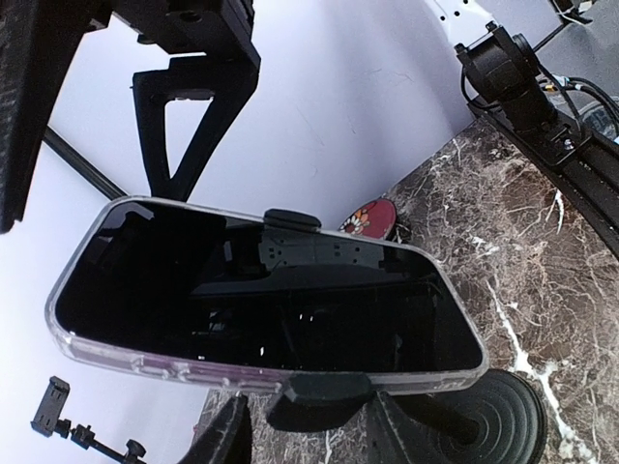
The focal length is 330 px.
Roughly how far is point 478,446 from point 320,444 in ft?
0.625

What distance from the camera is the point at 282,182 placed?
2.313 feet

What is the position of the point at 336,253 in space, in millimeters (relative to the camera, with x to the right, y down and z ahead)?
(14, 8, 133)

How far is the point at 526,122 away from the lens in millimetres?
332

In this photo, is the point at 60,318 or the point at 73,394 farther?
the point at 73,394

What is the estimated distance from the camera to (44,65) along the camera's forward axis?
46 mm

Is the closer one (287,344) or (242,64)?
(287,344)

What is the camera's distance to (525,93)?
0.305 meters

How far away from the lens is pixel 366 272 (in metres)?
0.131

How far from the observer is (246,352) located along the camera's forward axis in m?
0.093

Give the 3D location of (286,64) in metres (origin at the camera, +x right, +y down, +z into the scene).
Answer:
(-0.027, -0.310, 0.555)

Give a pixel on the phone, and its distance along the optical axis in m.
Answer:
(261, 300), 0.109 m

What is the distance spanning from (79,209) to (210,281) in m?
0.782

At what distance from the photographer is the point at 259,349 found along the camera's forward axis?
0.095 meters

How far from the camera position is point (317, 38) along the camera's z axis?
1.705 ft

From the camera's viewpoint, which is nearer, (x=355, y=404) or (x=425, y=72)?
(x=355, y=404)

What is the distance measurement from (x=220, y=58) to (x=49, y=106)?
0.104m

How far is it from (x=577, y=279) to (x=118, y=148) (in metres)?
0.884
